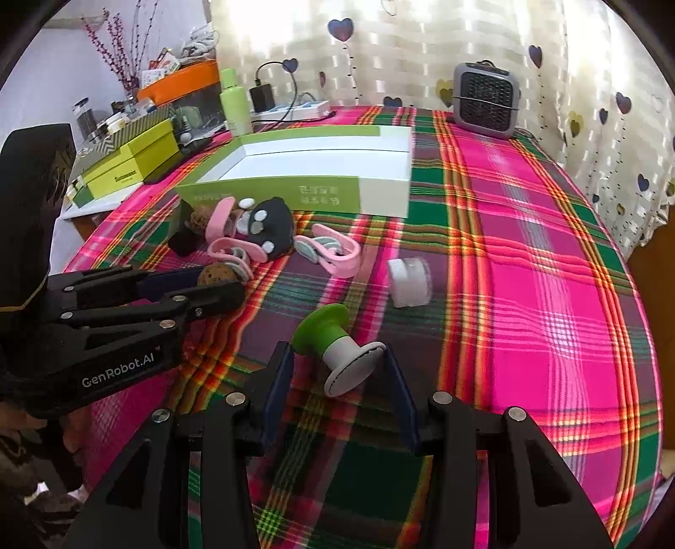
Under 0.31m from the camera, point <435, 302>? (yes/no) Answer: yes
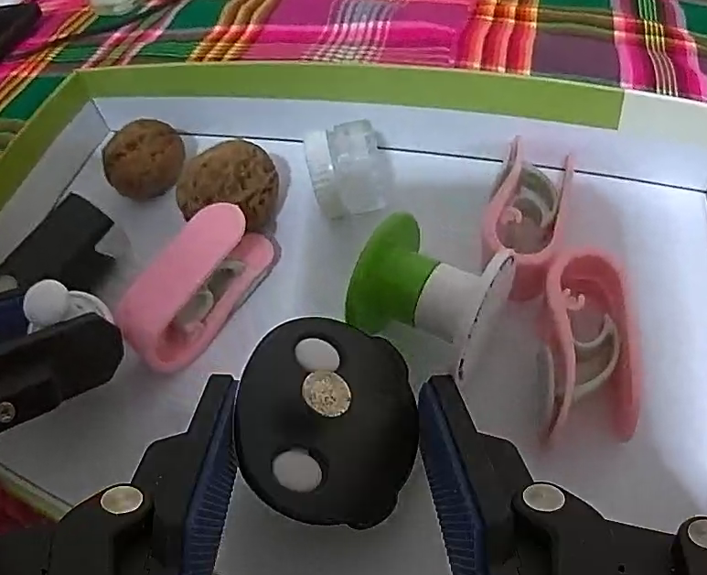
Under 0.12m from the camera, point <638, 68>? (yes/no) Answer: no
